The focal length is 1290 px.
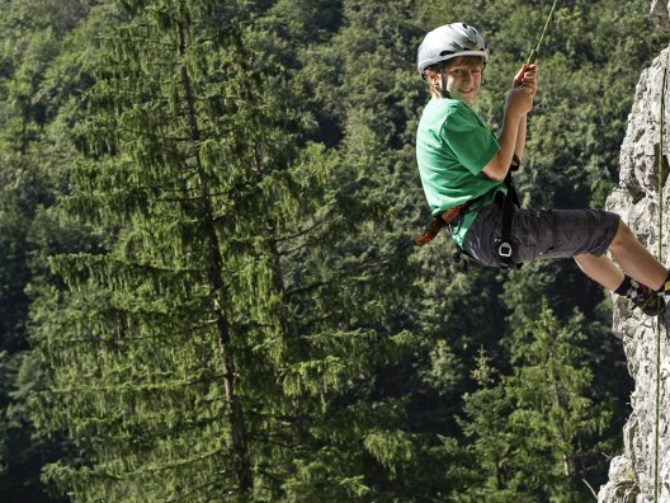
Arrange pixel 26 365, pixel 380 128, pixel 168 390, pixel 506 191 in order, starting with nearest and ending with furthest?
pixel 506 191, pixel 168 390, pixel 26 365, pixel 380 128

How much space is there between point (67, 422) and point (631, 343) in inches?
349

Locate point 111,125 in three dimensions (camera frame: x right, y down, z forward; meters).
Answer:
(-2.45, -1.38, 14.22)

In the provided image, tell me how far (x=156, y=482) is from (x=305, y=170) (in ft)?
12.6

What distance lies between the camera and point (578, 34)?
74.3 meters

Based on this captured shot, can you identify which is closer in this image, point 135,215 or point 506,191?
point 506,191

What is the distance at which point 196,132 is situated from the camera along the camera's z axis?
47.3ft

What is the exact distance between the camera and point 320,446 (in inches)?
586

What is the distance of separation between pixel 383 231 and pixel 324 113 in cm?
2314

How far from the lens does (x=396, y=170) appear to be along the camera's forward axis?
2433 inches

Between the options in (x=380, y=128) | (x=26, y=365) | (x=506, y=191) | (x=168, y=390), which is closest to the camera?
(x=506, y=191)

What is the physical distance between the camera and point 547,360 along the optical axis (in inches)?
1028

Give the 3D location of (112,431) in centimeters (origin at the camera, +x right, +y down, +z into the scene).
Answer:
(-244, 196, 1423)

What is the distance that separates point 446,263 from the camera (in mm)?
51933

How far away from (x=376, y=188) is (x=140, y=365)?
47082 mm

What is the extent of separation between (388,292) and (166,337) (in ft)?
9.05

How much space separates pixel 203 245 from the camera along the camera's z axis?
1406cm

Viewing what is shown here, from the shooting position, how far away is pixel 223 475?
46.9 ft

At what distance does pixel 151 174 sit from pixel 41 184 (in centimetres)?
5918

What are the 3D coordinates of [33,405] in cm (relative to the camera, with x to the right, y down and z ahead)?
(-328, 168, 1419)

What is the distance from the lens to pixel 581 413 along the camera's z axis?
80.8 feet

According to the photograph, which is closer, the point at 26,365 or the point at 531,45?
the point at 26,365

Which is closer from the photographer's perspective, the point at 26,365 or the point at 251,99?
the point at 251,99
